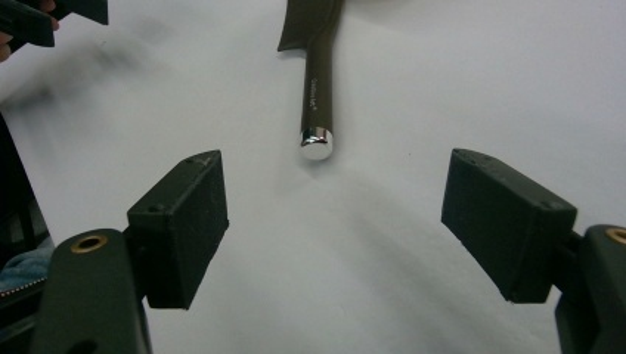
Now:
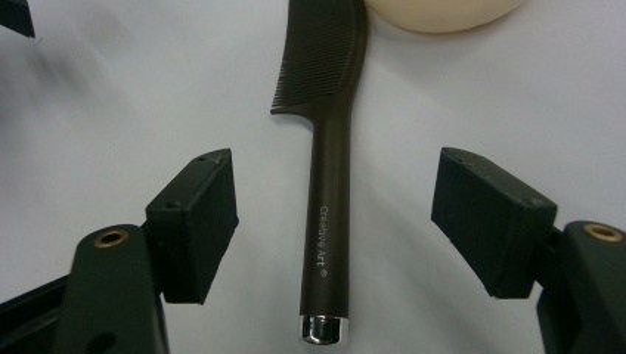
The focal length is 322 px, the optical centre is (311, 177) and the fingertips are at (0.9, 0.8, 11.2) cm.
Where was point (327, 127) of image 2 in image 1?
[315, 47]
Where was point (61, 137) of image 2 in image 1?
[121, 95]
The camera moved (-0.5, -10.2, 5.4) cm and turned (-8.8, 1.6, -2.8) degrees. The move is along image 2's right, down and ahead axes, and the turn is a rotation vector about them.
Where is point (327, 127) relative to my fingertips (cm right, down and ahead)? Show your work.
Same point in image 1: (315, 47)
Lens distortion: small
With the camera's turn undone = (315, 47) rotated by (8.8, -1.6, 2.8) degrees = (314, -15)
Shift in y = -15 - 127 = -142 px
Pixels from centre = -15 - 177 = -192 px
Depth = (focal length * move down - pixels from centre * move ahead) / shift = (322 * (-10.2) - (-192) * 5.4) / (-142) = (-3284.4 - (-1036.8)) / (-142) = -2247.6 / (-142) = 15.8 cm
Right of the camera = (x - centre x) * depth / focal length = (327 - 311) * 15.8 / 322 = 0.8 cm
Down from the camera = (y - centre y) * depth / focal length = (127 - 177) * 15.8 / 322 = -2.5 cm
From the fingertips = (right, down, depth) - fingertips = (0.8, -2.5, 15.8) - (0.9, 0.8, 11.2) = (-0.1, -3.3, 4.6) cm
Would the fingertips close on that exact spot? no
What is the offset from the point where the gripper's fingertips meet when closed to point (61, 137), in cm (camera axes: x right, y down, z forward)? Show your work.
Same point in image 1: (121, 95)
Lens distortion: small
With the camera's turn undone = (121, 95) rotated by (8.8, -1.6, 2.8) degrees = (103, 27)
Shift in y = 27 - 137 = -110 px
Pixels from centre = 27 - 177 = -150 px
Depth = (focal length * move down - pixels from centre * move ahead) / shift = (322 * (-10.2) - (-150) * 5.4) / (-110) = (-3284.4 - (-810)) / (-110) = -2474.4 / (-110) = 22.5 cm
Right of the camera ≈ -17.7 cm
Down from the camera ≈ -2.8 cm
From the fingertips = (right, down, depth) - fingertips = (-17.7, -2.8, 22.5) - (0.9, 0.8, 11.2) = (-18.6, -3.6, 11.3) cm
Would the fingertips close on that exact spot? no
